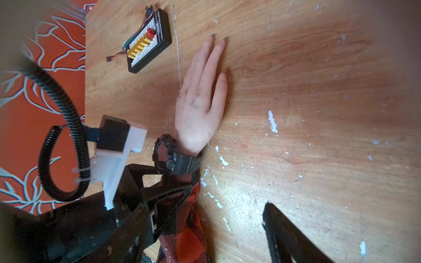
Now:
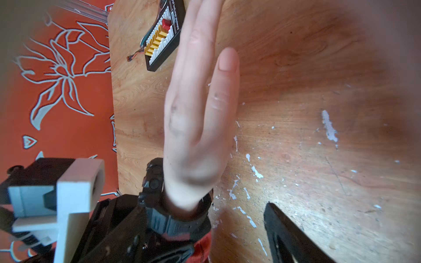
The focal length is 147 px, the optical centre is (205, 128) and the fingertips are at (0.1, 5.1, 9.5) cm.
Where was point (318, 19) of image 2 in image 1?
[266, 47]
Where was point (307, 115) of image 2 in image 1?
[259, 114]
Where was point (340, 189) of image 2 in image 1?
[279, 167]
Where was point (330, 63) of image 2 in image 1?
[273, 78]
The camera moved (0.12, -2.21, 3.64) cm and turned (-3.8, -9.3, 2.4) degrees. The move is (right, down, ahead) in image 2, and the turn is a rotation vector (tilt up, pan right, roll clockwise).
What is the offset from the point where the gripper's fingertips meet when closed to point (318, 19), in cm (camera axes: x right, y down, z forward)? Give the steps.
Same point in image 1: (266, 47)
Lens distortion: small
Corrected for the turn = (266, 47) rotated by (3.8, 9.3, -2.4) degrees = (295, 22)
Shift in x = 295 − 318 = -23 px
Pixels from centre = 295 − 205 = 90 px
Depth = (focal length × move right − pixels from centre × move ahead) ÷ shift = (147 × 0.12 − 90 × 3.64) ÷ (-23) = (17.64 − 327.6) ÷ (-23) = -309.96 ÷ (-23) = 13.5 cm
Right of the camera ≈ 10.3 cm
Down from the camera ≈ -9.3 cm
From the fingertips = (right, down, depth) − fingertips = (10.3, -9.3, 13.5) − (0.1, 5.1, 9.5) = (10.2, -14.4, 4.0) cm
Between the fingers? no
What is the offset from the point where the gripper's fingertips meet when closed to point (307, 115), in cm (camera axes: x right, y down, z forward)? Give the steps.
Same point in image 1: (259, 114)
Lens distortion: small
Corrected for the turn = (259, 114) rotated by (3.8, 9.3, -2.4) degrees = (288, 100)
Shift in x = 288 − 307 = -19 px
Pixels from centre = 288 − 205 = 83 px
Depth = (focal length × move right − pixels from centre × move ahead) ÷ shift = (147 × 0.12 − 83 × 3.64) ÷ (-19) = (17.64 − 302.12) ÷ (-19) = -284.48 ÷ (-19) = 15.0 cm
Right of the camera ≈ 10.3 cm
Down from the camera ≈ -1.2 cm
From the fingertips = (right, down, depth) − fingertips = (10.3, -1.2, 15.0) − (0.1, 5.1, 9.5) = (10.2, -6.3, 5.5) cm
Between the fingers? no
